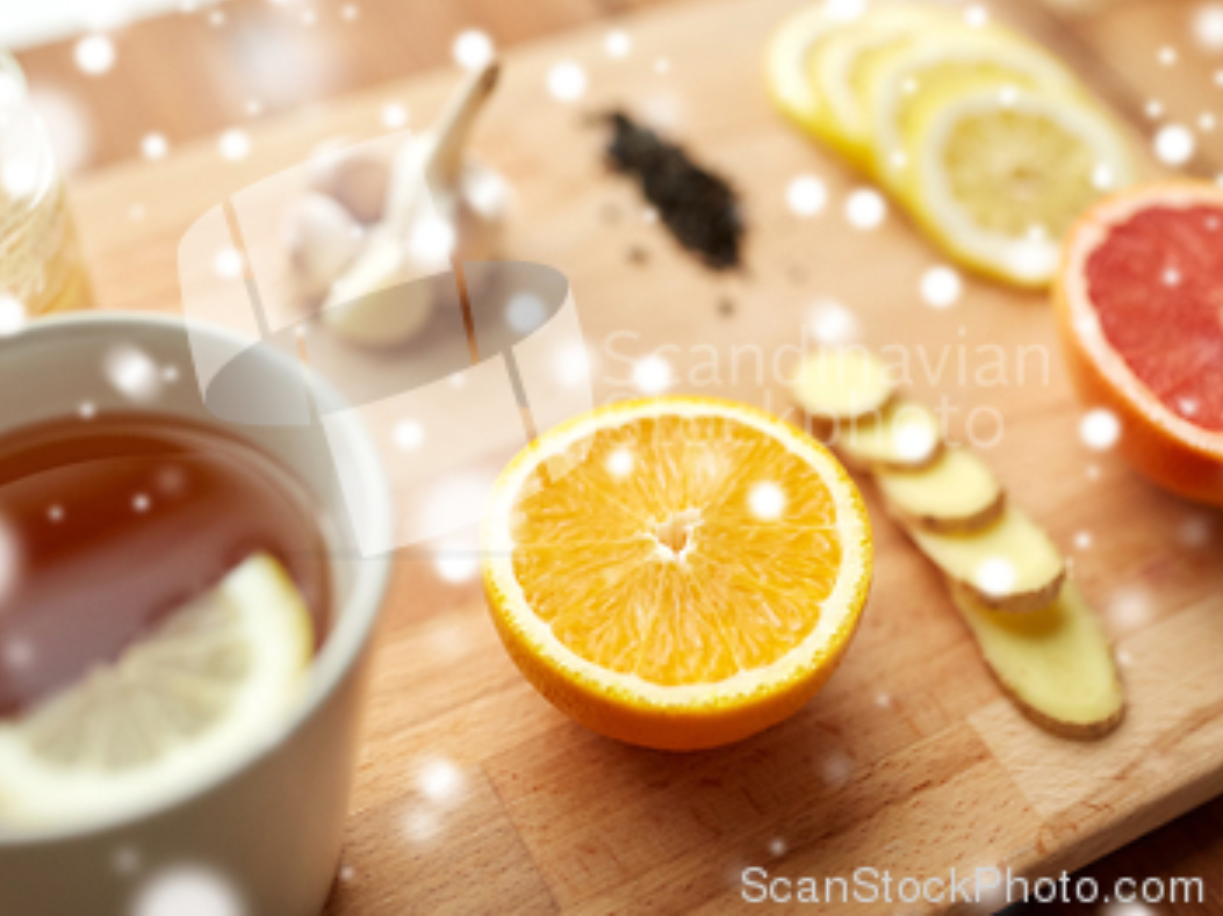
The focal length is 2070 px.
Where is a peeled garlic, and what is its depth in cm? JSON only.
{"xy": [395, 245], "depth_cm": 46.0}
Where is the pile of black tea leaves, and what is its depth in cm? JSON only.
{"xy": [681, 193], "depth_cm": 49.8}
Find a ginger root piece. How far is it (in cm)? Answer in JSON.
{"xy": [1050, 663], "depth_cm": 41.0}
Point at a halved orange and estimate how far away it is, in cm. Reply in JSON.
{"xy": [677, 569], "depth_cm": 38.5}
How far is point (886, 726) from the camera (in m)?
0.41
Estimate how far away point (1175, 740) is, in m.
0.40
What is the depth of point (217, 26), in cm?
56.4
